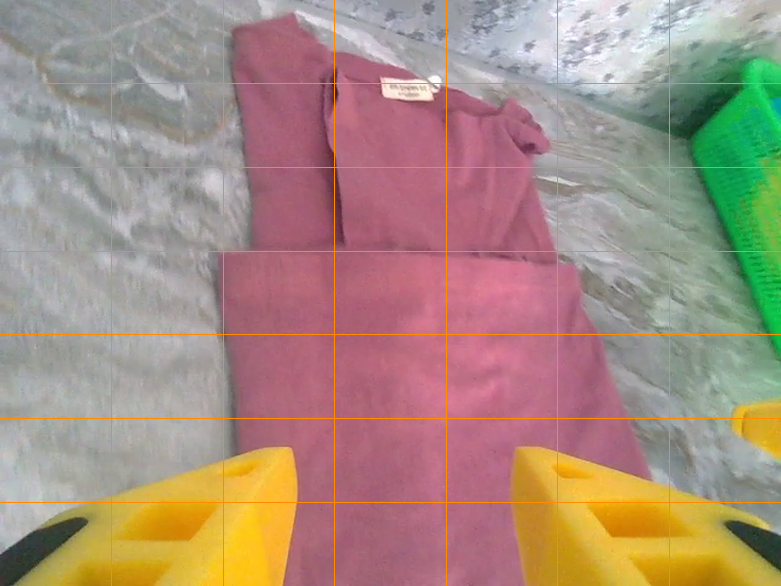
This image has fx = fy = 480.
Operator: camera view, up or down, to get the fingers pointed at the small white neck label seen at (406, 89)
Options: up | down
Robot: up
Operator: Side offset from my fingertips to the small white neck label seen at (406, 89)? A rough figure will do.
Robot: 3mm right
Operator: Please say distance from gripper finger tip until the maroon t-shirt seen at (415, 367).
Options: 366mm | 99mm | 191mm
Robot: 191mm
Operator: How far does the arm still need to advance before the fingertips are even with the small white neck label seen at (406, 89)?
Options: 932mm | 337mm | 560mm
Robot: 337mm
